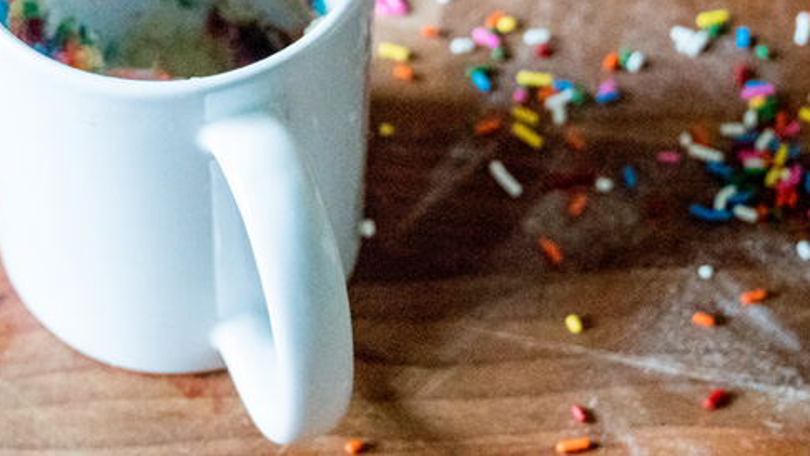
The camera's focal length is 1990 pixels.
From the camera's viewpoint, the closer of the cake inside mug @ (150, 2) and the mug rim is the mug rim.
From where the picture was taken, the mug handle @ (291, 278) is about 14.0 in away.
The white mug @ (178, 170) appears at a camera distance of 14.7 in.
